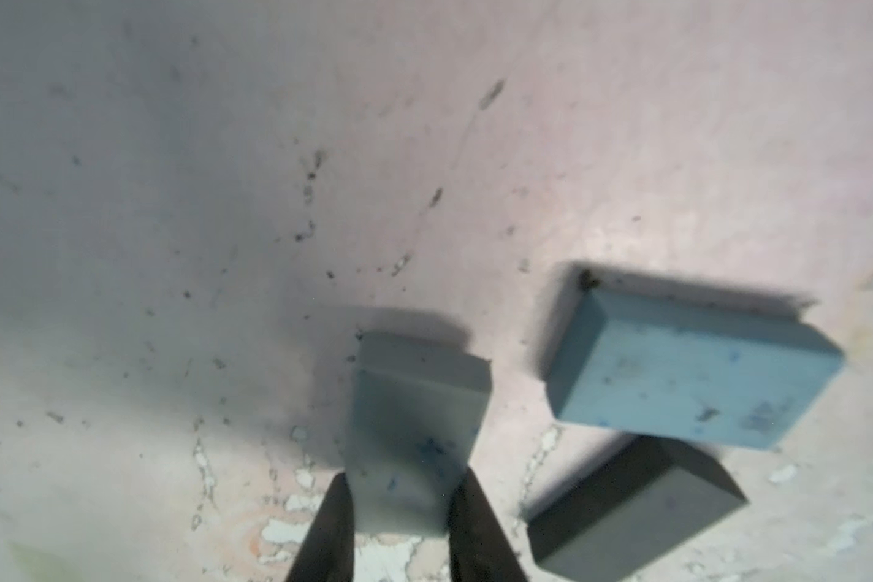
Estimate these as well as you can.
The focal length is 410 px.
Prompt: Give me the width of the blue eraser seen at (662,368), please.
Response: About 26mm, judging by the image.

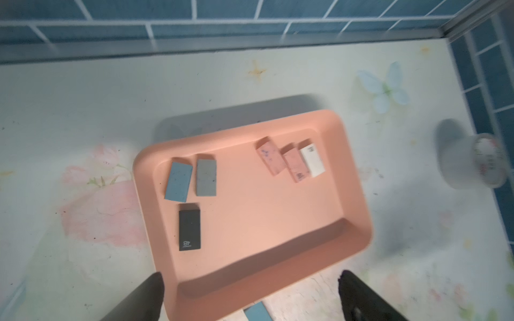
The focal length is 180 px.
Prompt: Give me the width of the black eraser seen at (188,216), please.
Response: About 25mm, judging by the image.

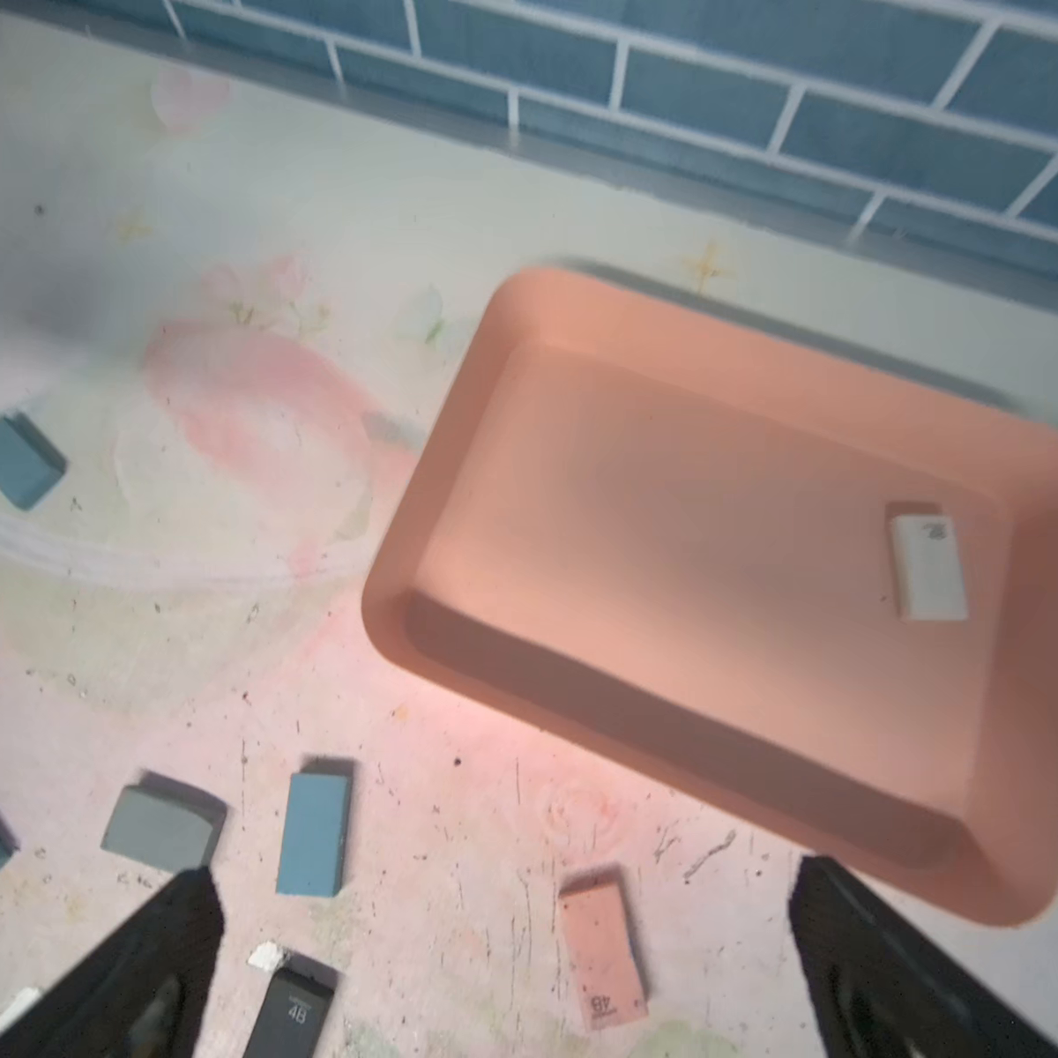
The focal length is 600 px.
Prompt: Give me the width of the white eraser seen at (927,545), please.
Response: About 30mm, judging by the image.

